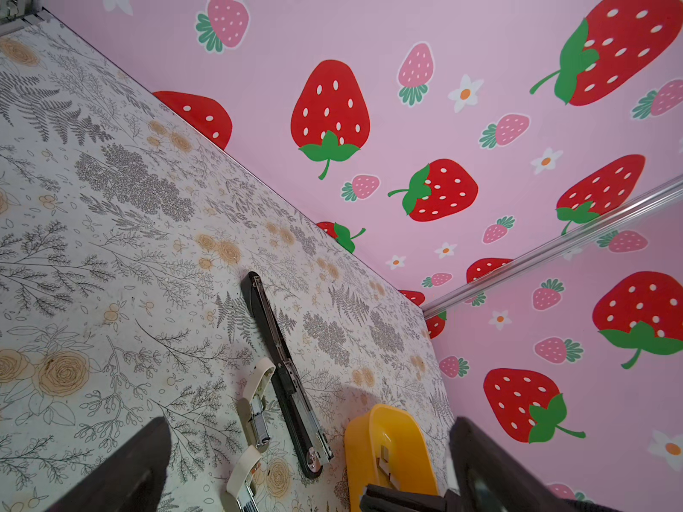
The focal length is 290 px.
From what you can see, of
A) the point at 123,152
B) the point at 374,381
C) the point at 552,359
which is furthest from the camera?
the point at 552,359

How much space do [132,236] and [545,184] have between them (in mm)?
910

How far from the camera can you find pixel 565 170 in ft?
2.531

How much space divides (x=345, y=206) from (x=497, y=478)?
2.357 ft

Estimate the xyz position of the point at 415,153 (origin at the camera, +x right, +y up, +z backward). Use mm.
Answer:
(164, 220, -695)

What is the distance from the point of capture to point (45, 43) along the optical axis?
0.392m

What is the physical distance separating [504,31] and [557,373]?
2.407 feet

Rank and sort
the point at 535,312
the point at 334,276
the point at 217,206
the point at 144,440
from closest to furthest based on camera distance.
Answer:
the point at 144,440 < the point at 217,206 < the point at 334,276 < the point at 535,312

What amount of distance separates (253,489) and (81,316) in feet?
0.826

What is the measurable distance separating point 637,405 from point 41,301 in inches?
40.79

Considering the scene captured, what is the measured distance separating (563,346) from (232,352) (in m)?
0.837

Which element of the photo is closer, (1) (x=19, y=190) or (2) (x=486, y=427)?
(1) (x=19, y=190)

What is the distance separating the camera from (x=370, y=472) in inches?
15.55

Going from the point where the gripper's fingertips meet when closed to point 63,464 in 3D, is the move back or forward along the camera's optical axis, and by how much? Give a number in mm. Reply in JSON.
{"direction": "forward", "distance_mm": 118}

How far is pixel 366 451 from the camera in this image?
0.411 metres

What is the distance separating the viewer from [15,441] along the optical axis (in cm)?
19.4

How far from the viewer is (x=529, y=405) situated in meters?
0.778

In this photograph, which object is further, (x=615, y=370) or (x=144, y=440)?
(x=615, y=370)

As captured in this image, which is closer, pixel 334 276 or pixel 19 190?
pixel 19 190

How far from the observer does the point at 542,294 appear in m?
0.891

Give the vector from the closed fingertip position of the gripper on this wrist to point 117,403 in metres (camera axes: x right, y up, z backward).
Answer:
(-0.212, -0.082, -0.165)

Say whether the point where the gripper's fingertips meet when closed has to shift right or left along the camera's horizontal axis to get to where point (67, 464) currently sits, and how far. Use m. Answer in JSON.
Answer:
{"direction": "left", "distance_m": 0.220}

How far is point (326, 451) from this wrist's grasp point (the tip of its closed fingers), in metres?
0.347

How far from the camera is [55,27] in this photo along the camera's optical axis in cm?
42.0

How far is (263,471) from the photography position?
334 mm

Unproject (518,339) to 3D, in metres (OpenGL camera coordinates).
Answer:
(0.499, -0.226, -0.872)

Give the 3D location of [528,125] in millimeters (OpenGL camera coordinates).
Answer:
(402, 265, -683)
